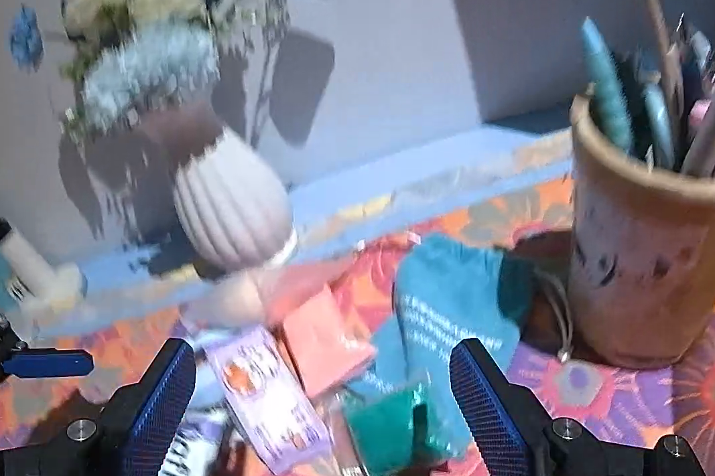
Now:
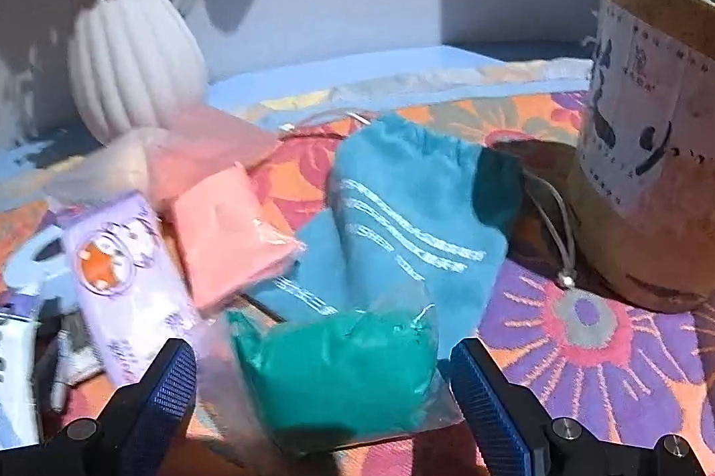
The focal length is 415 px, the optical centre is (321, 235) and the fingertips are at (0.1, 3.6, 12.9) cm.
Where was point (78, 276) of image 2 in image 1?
[226, 385]
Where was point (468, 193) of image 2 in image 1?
[494, 294]
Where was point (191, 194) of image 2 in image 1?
[295, 316]
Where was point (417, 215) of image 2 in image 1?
[456, 315]
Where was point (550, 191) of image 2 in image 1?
[555, 286]
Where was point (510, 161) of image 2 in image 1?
[524, 265]
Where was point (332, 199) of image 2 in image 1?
[396, 307]
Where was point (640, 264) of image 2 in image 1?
[618, 341]
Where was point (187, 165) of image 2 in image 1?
[290, 296]
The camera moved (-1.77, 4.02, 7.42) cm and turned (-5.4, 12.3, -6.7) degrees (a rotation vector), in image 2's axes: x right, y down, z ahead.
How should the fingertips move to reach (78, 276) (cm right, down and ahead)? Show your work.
In image 1: (226, 385)
Lens distortion: too large to triangulate
Depth by eye ~ 13.6 cm
Right of the camera ~ -9.1 cm
Down from the camera ~ 1.5 cm
Offset = (right, down, depth) - fingertips = (-9.1, 1.5, 13.6) - (0.1, 3.6, 12.9) = (-9.2, -2.1, 0.7) cm
Would the fingertips close on that exact spot? no
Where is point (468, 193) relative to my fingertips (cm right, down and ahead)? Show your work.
In image 1: (494, 294)
Lens distortion: too large to triangulate
Depth by eye ~ 17.7 cm
Right of the camera ~ 6.6 cm
Down from the camera ~ -1.9 cm
Offset = (right, down, depth) - fingertips = (6.6, -1.9, 17.7) - (0.1, 3.6, 12.9) = (6.5, -5.5, 4.8) cm
Would the fingertips close on that exact spot? no
